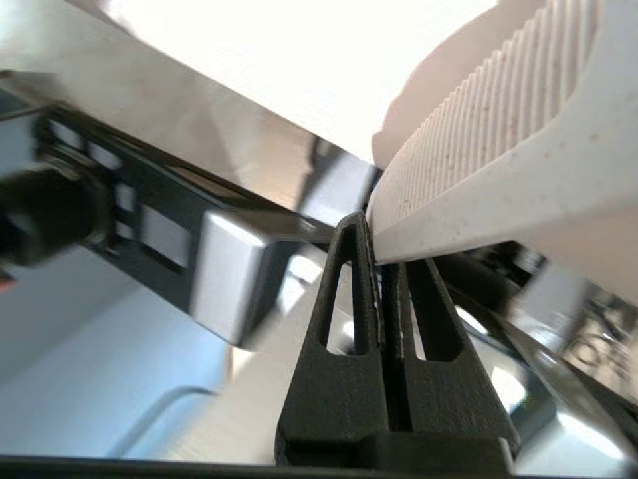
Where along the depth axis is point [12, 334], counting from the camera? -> ~31.0 inches.
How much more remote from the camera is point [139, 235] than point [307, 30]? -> ~10.9 inches.
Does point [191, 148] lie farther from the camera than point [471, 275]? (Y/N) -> Y.
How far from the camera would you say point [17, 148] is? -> ~45.7 inches.
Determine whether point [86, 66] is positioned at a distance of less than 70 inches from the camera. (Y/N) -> Y.
